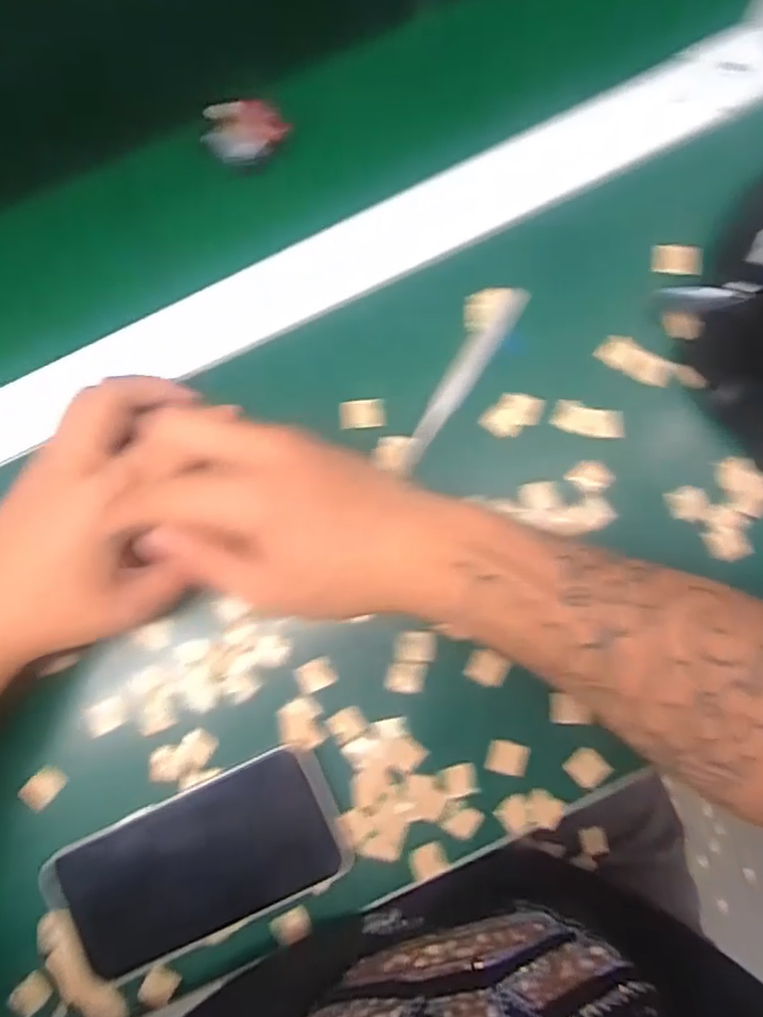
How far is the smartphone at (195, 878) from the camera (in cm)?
33.9
